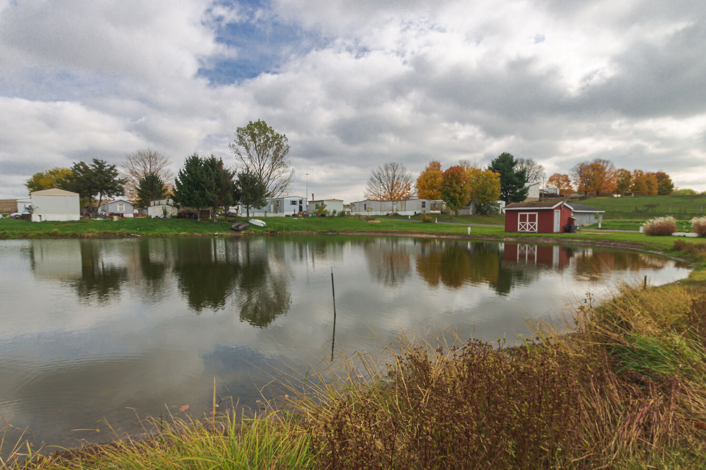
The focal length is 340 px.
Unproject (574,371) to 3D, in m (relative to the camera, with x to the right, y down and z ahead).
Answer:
(2.31, 1.42, 3.53)

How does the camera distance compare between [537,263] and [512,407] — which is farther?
[537,263]

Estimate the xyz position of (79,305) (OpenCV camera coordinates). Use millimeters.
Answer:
(-8895, 2295, 11031)

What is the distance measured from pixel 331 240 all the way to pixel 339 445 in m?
33.3

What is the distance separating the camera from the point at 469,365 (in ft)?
11.1

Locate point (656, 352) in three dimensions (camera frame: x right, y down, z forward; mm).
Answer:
(4220, 1634, 4723)

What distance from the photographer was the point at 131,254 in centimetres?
2317

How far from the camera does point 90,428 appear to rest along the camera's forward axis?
16.2 ft

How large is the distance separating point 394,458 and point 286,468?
0.83m

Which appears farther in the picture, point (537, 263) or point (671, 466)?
point (537, 263)

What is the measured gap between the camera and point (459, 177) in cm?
5569

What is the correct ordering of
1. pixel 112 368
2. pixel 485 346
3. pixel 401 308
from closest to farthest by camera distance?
pixel 485 346 < pixel 112 368 < pixel 401 308

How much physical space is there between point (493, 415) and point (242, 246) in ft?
94.1

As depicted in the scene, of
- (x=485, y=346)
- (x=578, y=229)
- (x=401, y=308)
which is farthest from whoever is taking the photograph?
(x=578, y=229)

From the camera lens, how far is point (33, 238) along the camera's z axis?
32906 millimetres

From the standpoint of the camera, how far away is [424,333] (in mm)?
8406

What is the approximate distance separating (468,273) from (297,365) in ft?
39.0

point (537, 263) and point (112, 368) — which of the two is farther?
point (537, 263)

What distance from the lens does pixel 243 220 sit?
4828 cm

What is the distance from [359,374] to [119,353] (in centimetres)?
543

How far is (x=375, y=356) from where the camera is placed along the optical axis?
638 cm

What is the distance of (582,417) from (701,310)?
14.0ft

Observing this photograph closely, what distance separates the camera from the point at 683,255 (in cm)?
2102
